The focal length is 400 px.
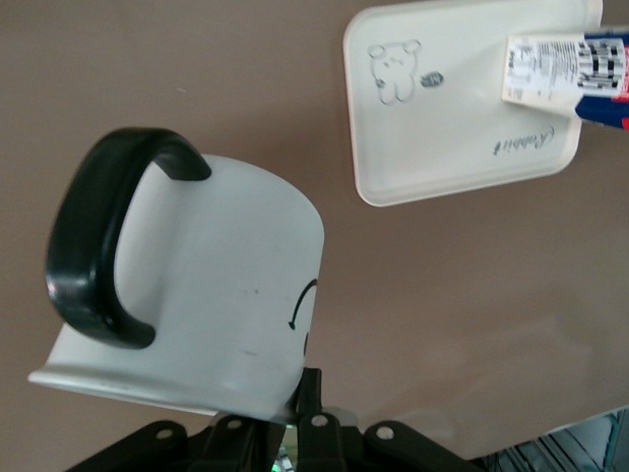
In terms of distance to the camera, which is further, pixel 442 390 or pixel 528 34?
pixel 442 390

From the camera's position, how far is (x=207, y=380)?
0.395 feet

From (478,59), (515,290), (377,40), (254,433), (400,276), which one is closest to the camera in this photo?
(254,433)

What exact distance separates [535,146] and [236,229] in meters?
0.506

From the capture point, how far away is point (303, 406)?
0.421 ft

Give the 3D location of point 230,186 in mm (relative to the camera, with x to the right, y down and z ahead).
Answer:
(-30, -17, 140)

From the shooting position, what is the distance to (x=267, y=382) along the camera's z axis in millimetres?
132

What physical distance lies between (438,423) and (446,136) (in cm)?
53.3

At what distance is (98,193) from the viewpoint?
0.281 ft

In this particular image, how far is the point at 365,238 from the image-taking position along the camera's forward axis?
0.526 meters

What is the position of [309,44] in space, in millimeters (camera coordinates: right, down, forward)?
(-5, -201, 415)

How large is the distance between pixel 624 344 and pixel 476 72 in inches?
24.42

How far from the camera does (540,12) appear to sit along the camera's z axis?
1.448ft

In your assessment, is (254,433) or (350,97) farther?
(350,97)

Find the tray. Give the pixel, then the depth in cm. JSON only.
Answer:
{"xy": [446, 126], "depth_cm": 47.9}

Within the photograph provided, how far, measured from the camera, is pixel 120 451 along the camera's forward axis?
10.3cm

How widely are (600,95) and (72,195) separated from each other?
1.441 feet

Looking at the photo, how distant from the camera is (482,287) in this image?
601 millimetres

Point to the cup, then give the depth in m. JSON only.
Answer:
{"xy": [202, 299], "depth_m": 0.126}
